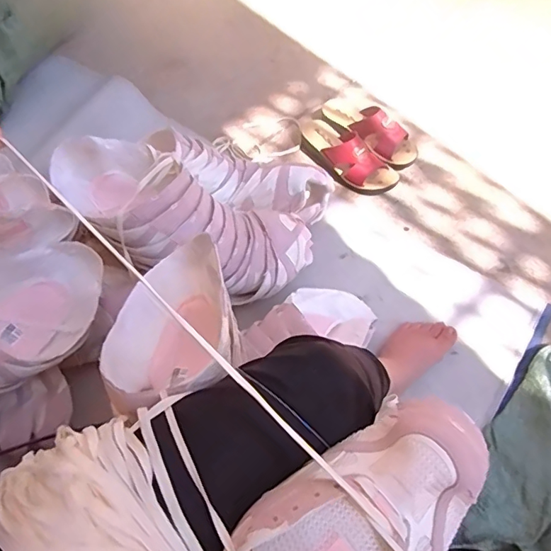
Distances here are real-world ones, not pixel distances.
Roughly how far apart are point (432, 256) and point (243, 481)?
2.171 ft

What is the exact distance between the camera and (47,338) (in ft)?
2.184

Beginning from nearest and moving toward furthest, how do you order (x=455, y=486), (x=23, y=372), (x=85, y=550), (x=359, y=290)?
(x=85, y=550) < (x=455, y=486) < (x=23, y=372) < (x=359, y=290)

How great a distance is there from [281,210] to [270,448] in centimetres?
51.4

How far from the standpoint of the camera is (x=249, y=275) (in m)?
0.768

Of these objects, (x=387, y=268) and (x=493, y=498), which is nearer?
(x=493, y=498)

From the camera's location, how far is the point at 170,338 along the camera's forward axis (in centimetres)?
54.4

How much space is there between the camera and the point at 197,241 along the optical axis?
577 mm

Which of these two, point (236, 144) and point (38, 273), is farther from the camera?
point (236, 144)

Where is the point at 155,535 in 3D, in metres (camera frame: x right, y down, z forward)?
(-0.081, 0.176, 0.329)

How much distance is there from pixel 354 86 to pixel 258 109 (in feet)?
0.756

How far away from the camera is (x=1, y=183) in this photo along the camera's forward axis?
0.686 m

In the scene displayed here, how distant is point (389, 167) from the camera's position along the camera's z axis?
97.4 cm

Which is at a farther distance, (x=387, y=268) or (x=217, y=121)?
(x=217, y=121)

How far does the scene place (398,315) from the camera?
856mm

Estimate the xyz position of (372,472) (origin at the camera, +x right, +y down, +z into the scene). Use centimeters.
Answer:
(7.1, 14.4, 35.6)

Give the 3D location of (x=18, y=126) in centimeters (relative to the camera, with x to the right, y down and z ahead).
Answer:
(-55.4, -32.1, 104.7)

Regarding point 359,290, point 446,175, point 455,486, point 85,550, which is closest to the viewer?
point 85,550

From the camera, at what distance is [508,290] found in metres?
0.874

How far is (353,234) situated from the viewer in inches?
36.68

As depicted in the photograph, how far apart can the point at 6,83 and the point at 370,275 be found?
0.831m

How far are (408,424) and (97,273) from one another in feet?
1.596

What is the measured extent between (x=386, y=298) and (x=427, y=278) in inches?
3.52
